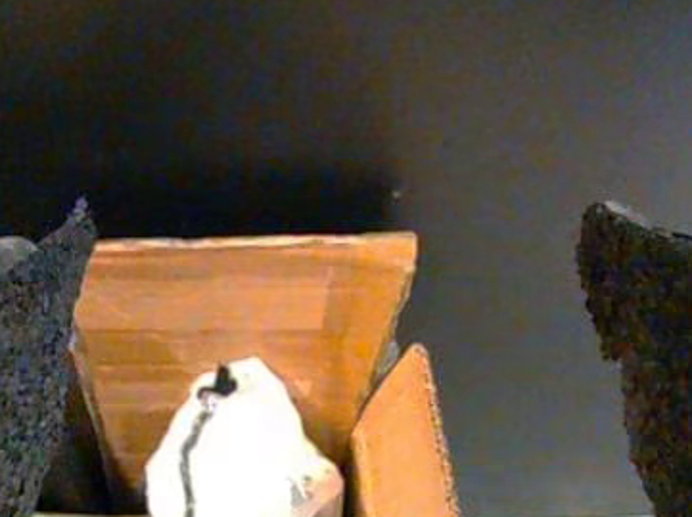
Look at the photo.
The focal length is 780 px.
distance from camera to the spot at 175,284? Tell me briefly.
In this image, the depth of the spot at 175,284 is roughly 0.328 m.
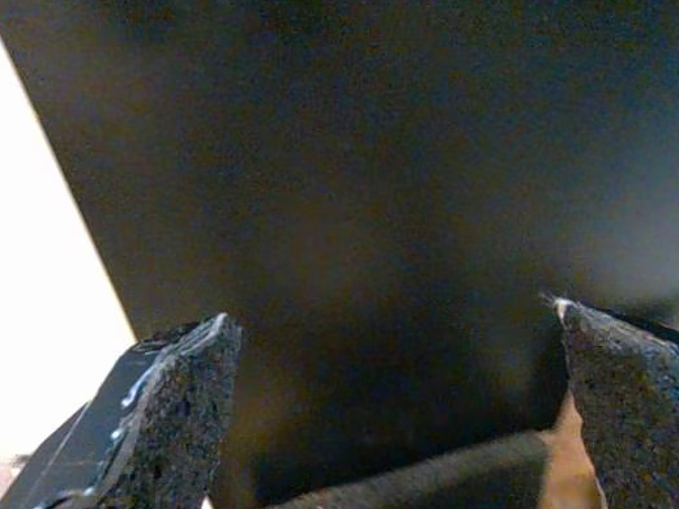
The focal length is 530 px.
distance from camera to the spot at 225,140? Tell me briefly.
In this image, the depth of the spot at 225,140 is roughly 0.244 m.
